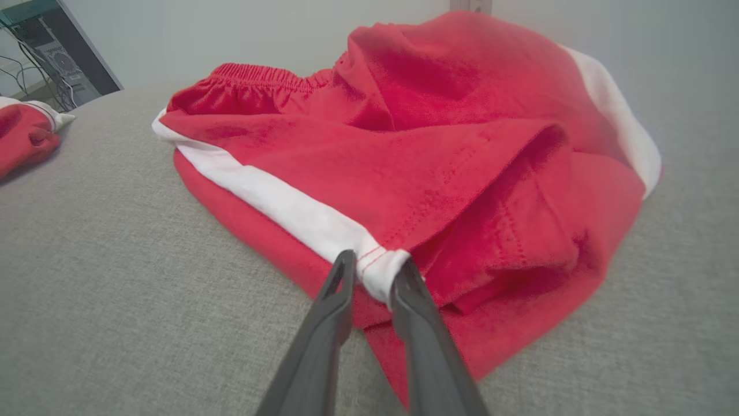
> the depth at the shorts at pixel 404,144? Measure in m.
0.118 m.
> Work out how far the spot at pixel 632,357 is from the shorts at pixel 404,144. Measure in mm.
107 mm.
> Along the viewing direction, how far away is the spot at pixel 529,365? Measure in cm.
9.0 cm.
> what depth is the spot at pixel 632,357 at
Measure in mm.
86 mm.
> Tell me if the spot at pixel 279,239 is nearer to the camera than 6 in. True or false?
True.
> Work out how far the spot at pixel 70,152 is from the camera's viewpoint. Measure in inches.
10.6 in.
